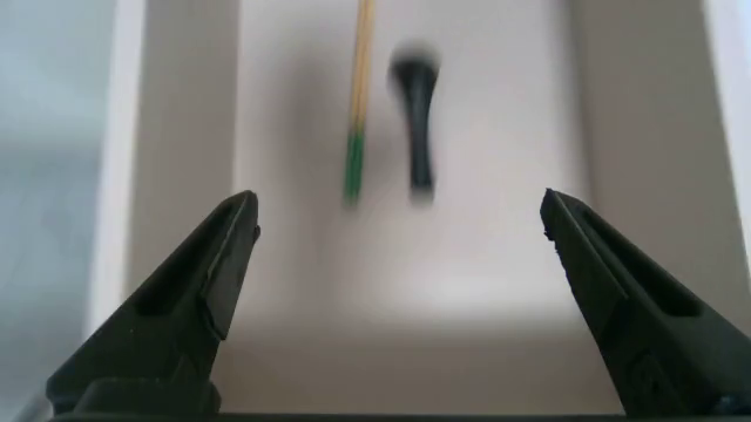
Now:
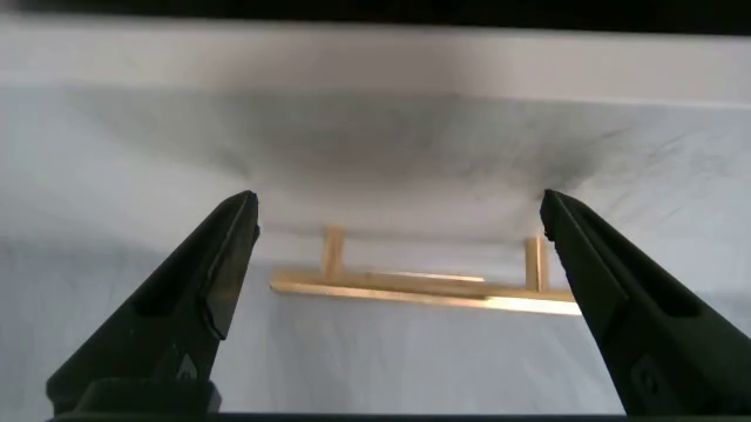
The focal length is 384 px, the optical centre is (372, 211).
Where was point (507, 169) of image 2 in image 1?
out of view
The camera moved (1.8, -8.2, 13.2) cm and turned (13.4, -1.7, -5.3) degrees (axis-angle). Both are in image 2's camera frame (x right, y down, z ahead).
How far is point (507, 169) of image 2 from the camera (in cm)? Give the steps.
In image 1: out of view, so can't triangulate
Depth ≈ 12.8 cm
